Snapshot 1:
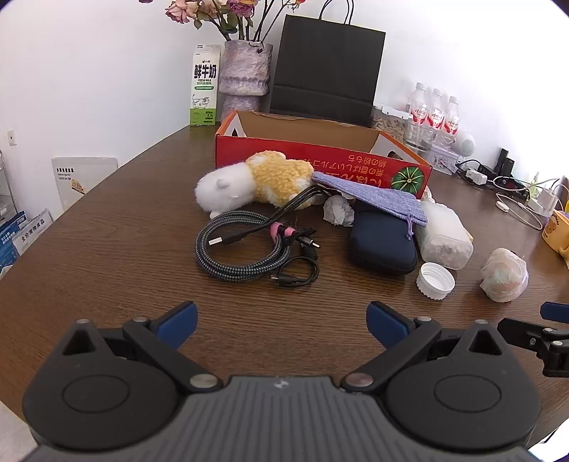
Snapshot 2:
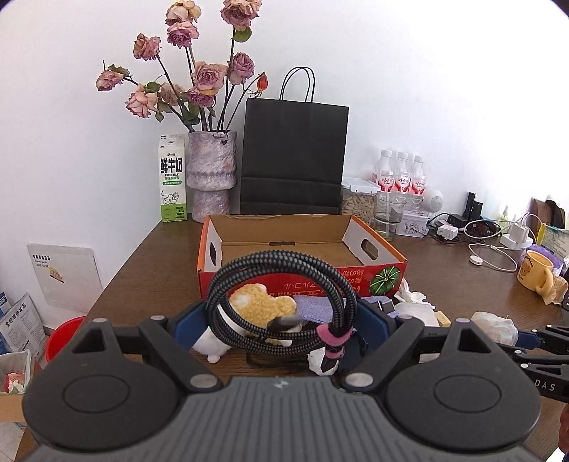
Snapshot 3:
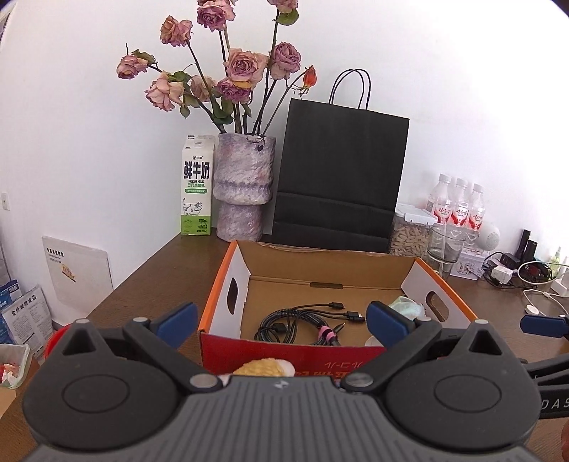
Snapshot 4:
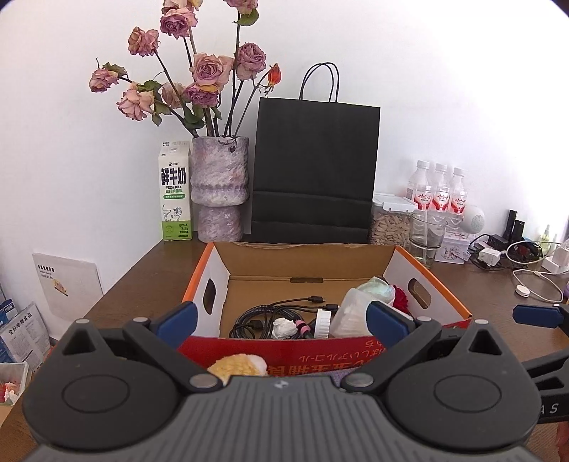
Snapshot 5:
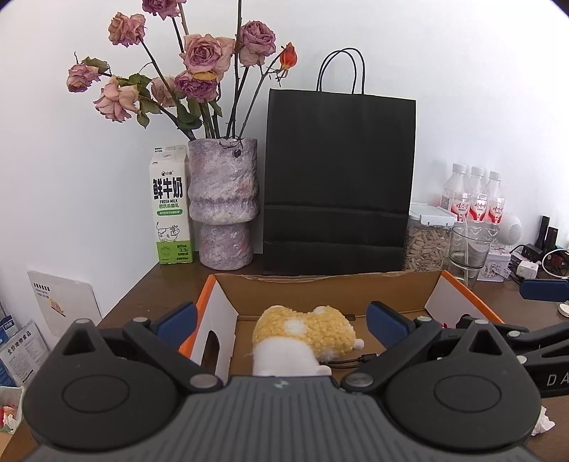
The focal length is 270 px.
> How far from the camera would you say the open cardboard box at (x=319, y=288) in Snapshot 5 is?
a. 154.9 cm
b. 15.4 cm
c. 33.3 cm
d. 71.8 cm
c. 33.3 cm
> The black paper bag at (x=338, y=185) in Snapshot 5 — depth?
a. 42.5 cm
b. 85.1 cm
a. 42.5 cm
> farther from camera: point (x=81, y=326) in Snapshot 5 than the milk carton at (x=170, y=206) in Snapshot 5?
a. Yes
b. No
b. No
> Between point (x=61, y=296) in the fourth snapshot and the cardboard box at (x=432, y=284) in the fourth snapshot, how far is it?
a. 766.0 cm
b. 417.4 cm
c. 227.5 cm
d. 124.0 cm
d. 124.0 cm
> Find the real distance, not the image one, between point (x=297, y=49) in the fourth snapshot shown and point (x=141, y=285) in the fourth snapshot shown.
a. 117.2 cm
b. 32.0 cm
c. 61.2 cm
c. 61.2 cm
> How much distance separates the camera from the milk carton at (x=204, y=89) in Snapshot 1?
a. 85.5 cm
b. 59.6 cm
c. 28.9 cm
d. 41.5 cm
b. 59.6 cm
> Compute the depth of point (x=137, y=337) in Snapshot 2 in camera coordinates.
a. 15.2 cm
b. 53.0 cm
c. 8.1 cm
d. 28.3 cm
c. 8.1 cm
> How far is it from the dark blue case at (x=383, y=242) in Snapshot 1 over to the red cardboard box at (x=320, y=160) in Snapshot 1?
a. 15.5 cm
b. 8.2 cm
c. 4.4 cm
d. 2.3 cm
a. 15.5 cm
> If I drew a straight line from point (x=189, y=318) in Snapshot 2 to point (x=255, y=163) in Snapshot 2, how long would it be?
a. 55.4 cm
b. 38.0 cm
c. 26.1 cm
a. 55.4 cm
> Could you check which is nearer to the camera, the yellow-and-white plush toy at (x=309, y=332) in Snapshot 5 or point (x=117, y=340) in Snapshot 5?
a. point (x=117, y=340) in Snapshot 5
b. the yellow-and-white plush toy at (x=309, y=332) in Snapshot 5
a. point (x=117, y=340) in Snapshot 5
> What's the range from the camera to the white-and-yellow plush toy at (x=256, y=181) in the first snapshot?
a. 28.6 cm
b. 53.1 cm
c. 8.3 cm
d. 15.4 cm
a. 28.6 cm
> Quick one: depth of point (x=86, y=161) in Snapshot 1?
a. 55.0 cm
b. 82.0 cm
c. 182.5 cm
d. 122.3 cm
b. 82.0 cm
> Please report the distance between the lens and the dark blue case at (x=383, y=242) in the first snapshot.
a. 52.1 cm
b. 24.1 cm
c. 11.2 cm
b. 24.1 cm
